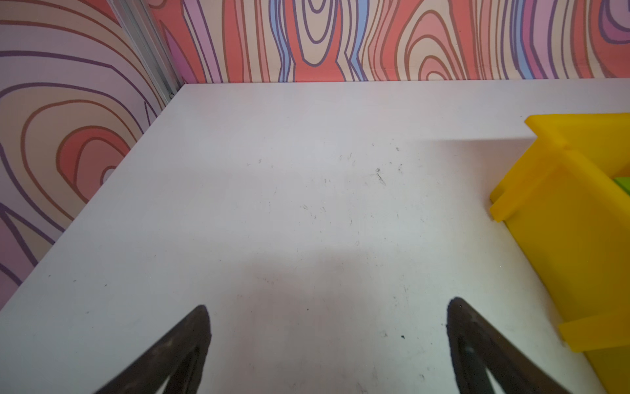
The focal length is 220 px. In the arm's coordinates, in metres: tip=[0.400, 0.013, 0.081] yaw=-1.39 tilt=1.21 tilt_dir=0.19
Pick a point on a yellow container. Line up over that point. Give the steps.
Yellow container: at (561, 204)
Spot straight below the gripper: (318, 353)
Error right in the image ~ 0.162 m
Error up in the image ~ 0.064 m
Image right, in the arm's axes = (cos(yaw), sin(yaw)) = (cos(-1.39), sin(-1.39)) = (0.180, -0.984)
Image up, in the arm's axes = (-sin(yaw), cos(yaw)) = (0.984, 0.180)
Move = error right * image right + error up * image up = 0.162 * (0.180, -0.984) + 0.064 * (0.984, 0.180) = (0.092, -0.148) m
Goal = tip + move = (0.400, 0.013) + (0.092, -0.148) = (0.492, -0.135) m
Length of the move = sqrt(0.092**2 + (-0.148)**2) = 0.174 m
Lined up already (within 0.02 m)? 0.174 >= 0.02, so no
